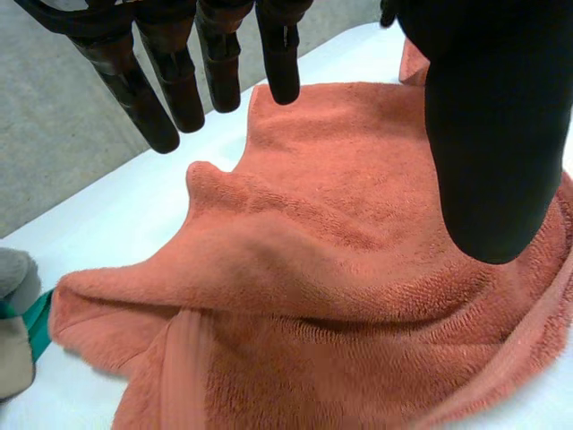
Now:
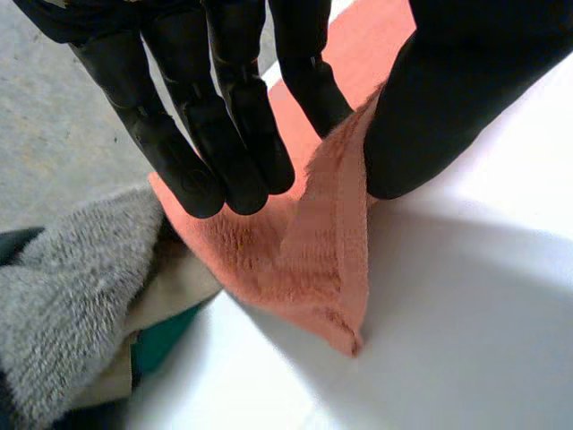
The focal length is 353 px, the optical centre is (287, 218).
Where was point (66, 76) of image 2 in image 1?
out of view
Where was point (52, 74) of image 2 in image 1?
out of view
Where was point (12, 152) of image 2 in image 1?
out of view
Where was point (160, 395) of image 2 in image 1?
out of view
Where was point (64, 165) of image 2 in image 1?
out of view
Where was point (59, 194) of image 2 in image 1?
out of view
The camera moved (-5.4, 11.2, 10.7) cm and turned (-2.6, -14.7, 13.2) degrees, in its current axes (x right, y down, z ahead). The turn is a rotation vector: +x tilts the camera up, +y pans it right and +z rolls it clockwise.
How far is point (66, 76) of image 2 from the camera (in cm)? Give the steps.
In image 1: out of view, so can't triangulate
Estimated depth: about 51.2 cm
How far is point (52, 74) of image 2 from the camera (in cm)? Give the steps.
In image 1: out of view, so can't triangulate
Estimated depth: about 50.4 cm
